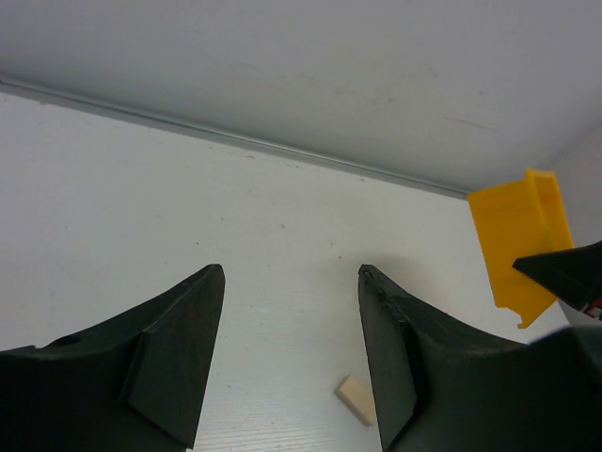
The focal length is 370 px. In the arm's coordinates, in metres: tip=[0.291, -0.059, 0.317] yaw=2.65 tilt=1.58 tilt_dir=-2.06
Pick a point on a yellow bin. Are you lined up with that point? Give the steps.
Yellow bin: pixel (519, 217)
Where the gripper would land if it went straight down: (180, 425)
Gap right in the image ≈ 0.301 m
Gap up in the image ≈ 0.193 m
Image right, in the arm's axes = (cos(yaw), sin(yaw)) = (cos(2.65), sin(2.65)) = (-0.882, 0.472)
Image up, in the arm's axes = (-sin(yaw), cos(yaw)) = (-0.472, -0.882)
Move = gap right × image right + gap up × image up = 0.301 × (-0.882, 0.472) + 0.193 × (-0.472, -0.882) = (-0.357, -0.028) m
Target = tip + move = (0.291, -0.059) + (-0.357, -0.028) = (-0.066, -0.087) m
Distance to move = √((-0.357)² + (-0.028)²) = 0.358 m
Lined up (within 0.02 m)? 0.358 ≥ 0.02, so no
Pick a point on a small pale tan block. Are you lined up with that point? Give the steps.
Small pale tan block: pixel (352, 390)
Where the gripper would land if it went straight down: (180, 425)
Gap right in the image ≈ 0.198 m
Gap up in the image ≈ 0.056 m
Image right, in the arm's axes = (cos(yaw), sin(yaw)) = (cos(2.65), sin(2.65)) = (-0.882, 0.472)
Image up, in the arm's axes = (-sin(yaw), cos(yaw)) = (-0.472, -0.882)
Move = gap right × image right + gap up × image up = 0.198 × (-0.882, 0.472) + 0.056 × (-0.472, -0.882) = (-0.201, 0.044) m
Target = tip + move = (0.291, -0.059) + (-0.201, 0.044) = (0.090, -0.015) m
Distance to move = √((-0.201)² + 0.044²) = 0.206 m
Lined up (within 0.02 m)? 0.206 ≥ 0.02, so no
